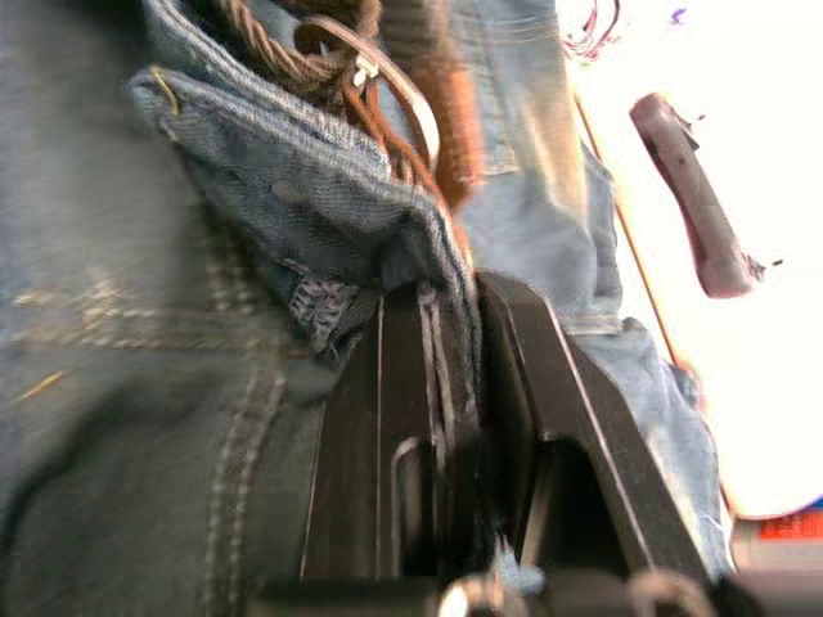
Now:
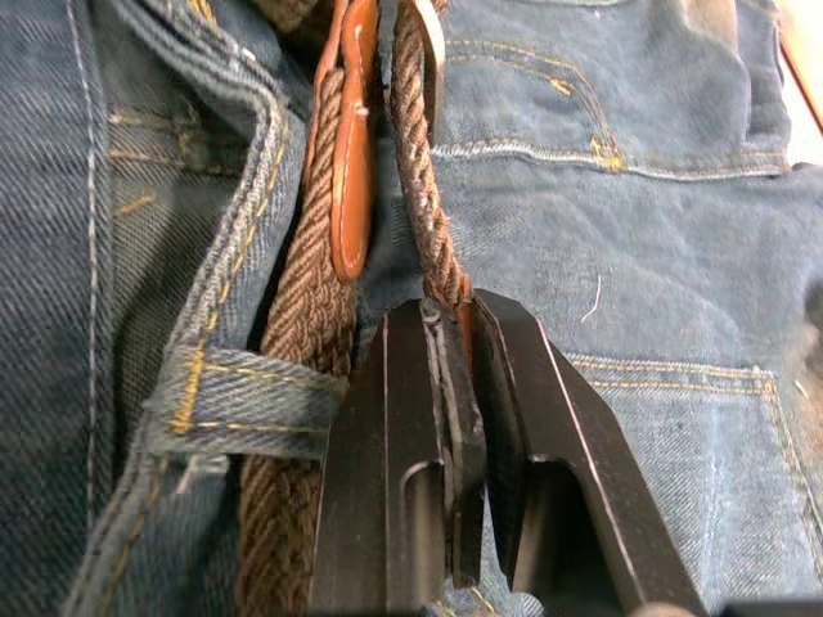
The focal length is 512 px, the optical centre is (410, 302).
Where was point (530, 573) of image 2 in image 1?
on the gripper
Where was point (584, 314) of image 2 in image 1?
hidden
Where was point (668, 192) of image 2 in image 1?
hidden
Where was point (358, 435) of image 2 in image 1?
on the gripper
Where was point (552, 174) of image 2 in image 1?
hidden
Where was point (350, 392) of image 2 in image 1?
on the gripper
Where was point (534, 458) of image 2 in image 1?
on the gripper
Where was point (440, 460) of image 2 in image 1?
on the gripper
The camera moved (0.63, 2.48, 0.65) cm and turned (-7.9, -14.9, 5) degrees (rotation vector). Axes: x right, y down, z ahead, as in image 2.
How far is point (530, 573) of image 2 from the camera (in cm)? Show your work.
Same point in image 1: it moves with the camera, so can't triangulate
Estimated depth ≈ 6.4 cm
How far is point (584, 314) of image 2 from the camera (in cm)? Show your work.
Same point in image 1: hidden, so can't triangulate
Estimated depth ≈ 13.7 cm
